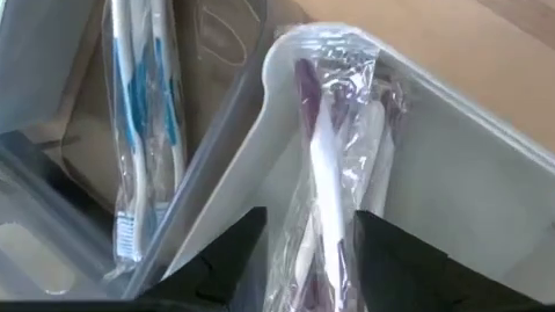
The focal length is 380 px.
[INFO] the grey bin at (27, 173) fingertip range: 8.5 in.
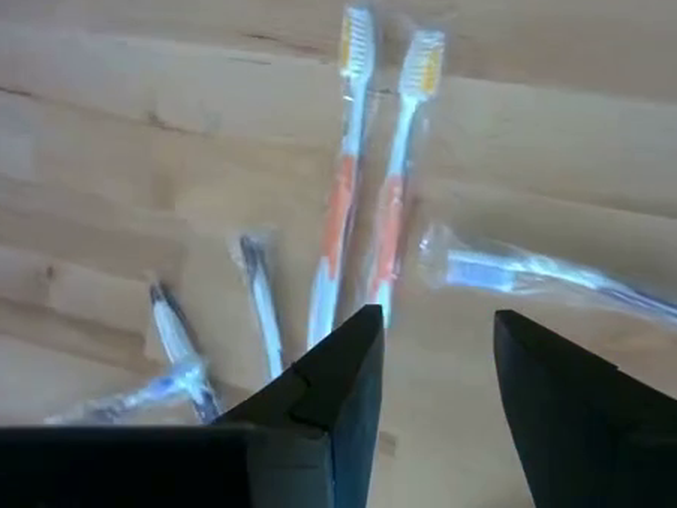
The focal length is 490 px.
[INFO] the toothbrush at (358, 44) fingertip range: 6.6 in.
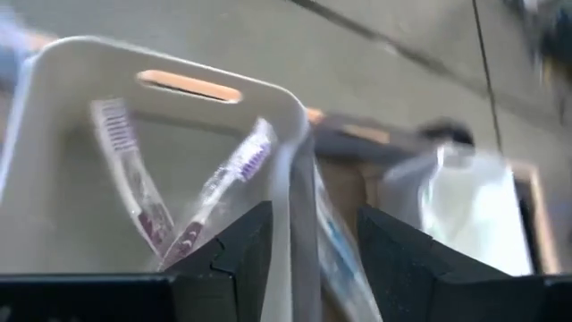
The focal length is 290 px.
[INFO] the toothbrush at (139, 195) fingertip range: 4.1 in.
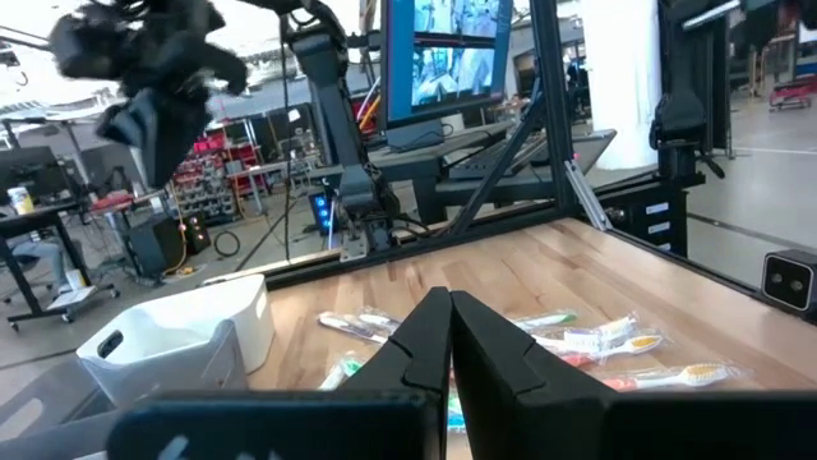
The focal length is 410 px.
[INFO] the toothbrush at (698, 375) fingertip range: 12.3 in.
